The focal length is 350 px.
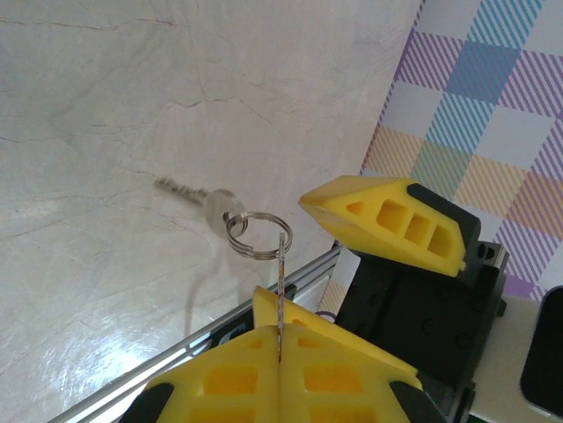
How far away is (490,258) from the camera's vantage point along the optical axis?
154 millimetres

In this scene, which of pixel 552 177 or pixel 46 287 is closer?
pixel 46 287

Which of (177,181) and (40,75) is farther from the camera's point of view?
(177,181)

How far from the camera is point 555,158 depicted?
553mm

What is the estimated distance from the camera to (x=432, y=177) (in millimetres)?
650

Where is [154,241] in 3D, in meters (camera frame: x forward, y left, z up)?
(0.264, 0.093, -0.022)

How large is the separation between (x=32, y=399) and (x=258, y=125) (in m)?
0.265

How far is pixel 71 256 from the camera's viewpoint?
0.685 ft

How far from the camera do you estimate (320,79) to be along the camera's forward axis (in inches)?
14.85

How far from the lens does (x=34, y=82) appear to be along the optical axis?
0.156 meters

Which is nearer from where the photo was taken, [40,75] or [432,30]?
[40,75]

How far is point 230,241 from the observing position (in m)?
0.337

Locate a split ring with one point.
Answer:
(256, 236)

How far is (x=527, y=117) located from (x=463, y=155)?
0.109 metres

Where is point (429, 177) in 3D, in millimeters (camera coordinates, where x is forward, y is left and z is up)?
(652, -291, 66)

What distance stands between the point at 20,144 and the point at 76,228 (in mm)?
60

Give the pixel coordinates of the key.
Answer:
(280, 282)

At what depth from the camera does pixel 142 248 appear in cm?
25.6

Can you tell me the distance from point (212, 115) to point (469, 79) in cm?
53.6
